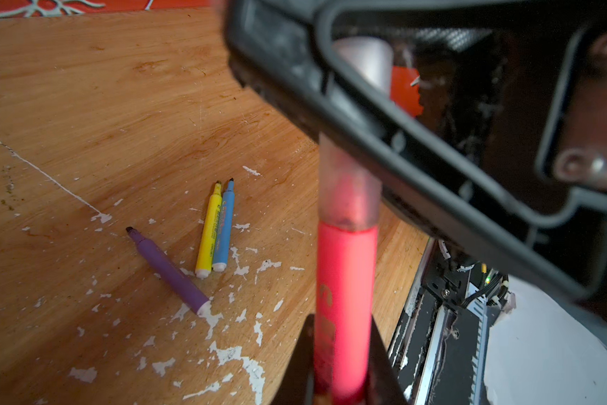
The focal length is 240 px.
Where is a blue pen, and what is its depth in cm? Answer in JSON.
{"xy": [221, 253], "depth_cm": 27.3}
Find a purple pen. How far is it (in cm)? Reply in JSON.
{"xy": [150, 252], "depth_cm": 25.0}
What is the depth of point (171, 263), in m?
0.252
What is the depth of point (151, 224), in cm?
27.6
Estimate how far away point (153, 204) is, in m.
0.288
